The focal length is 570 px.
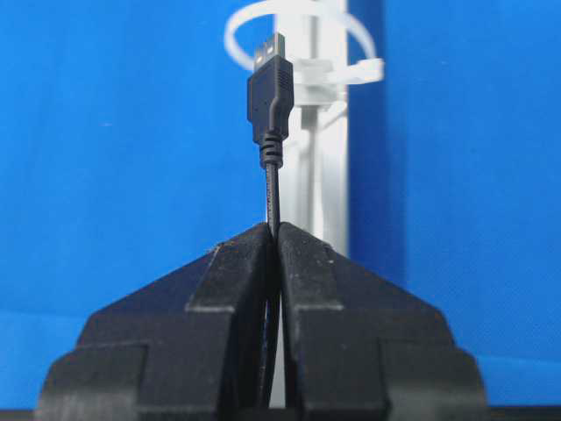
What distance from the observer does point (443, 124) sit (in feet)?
0.822

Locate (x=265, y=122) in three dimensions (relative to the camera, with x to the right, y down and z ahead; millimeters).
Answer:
(-3, -28, 169)

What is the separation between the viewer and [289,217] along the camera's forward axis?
21.1 cm

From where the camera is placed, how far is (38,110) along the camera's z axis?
25.2cm

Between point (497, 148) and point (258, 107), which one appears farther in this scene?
point (497, 148)

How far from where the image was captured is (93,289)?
22.4 centimetres

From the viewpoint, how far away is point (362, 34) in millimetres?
190

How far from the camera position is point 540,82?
0.847 feet

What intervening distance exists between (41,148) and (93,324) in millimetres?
191

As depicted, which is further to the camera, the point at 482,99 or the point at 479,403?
the point at 482,99

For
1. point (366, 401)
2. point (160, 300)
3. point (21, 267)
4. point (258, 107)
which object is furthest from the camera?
point (21, 267)

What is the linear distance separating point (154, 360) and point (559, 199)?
217mm

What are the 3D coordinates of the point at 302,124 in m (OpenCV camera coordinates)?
(0.010, -0.037, 0.223)

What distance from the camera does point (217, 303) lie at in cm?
8.5

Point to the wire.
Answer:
(273, 188)

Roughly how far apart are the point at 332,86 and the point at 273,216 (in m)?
0.082

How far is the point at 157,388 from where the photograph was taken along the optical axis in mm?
66

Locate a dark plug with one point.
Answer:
(269, 92)

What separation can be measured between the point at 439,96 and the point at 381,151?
39 mm
